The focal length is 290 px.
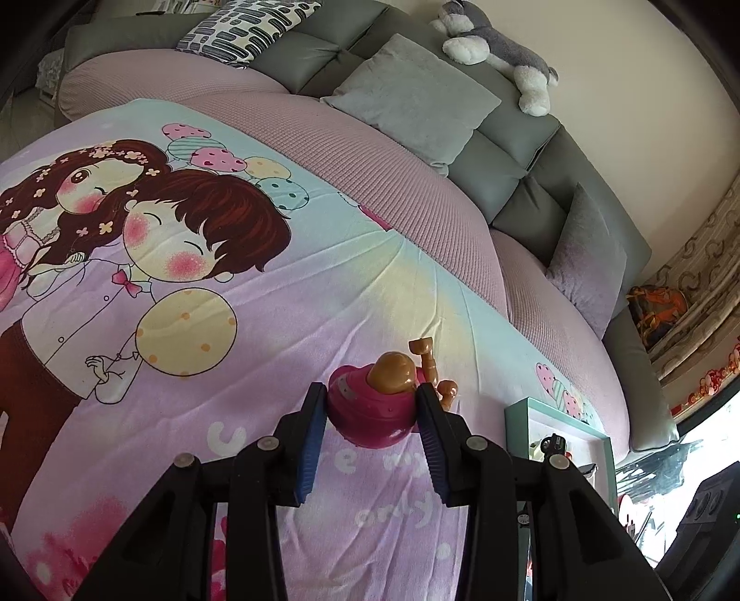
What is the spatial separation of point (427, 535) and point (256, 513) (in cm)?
15.9

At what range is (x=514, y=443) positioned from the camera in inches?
9.04

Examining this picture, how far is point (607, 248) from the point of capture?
0.712m

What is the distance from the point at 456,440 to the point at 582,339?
0.766 metres

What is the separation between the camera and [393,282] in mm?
276

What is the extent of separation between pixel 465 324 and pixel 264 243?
224mm

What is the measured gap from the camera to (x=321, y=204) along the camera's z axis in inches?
11.39

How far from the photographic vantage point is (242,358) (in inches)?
6.26

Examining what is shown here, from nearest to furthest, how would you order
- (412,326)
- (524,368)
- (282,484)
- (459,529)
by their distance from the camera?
(282,484) → (459,529) → (412,326) → (524,368)

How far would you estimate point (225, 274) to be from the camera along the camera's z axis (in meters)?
0.180

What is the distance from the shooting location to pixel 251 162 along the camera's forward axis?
26.7cm

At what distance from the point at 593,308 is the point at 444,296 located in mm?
809

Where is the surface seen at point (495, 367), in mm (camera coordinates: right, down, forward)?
(143, 55, 295)

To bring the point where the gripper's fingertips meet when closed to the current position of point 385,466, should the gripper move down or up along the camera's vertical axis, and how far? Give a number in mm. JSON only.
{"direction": "down", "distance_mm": 62}

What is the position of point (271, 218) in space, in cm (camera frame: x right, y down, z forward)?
(-8.7, -8.9, 23.3)

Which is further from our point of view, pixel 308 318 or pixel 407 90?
pixel 407 90

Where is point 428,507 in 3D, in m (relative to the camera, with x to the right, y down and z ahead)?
(0.042, 0.132, 0.164)

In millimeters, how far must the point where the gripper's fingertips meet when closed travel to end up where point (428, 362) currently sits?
34

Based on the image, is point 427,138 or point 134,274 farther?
point 427,138

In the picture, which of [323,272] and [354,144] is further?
[354,144]

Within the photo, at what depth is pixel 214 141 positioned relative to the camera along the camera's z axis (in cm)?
25.5

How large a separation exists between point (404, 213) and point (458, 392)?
285mm

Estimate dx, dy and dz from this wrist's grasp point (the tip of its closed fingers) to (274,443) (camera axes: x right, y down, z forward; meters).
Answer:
(-0.027, 0.002, -0.056)

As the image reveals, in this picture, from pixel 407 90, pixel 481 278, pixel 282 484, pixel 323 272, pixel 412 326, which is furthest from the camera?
pixel 407 90

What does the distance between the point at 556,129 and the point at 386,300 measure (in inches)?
43.07

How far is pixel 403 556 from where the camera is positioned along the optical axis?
0.133m

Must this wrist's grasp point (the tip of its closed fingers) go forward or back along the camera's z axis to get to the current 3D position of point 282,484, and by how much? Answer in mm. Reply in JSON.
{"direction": "back", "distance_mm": 67}
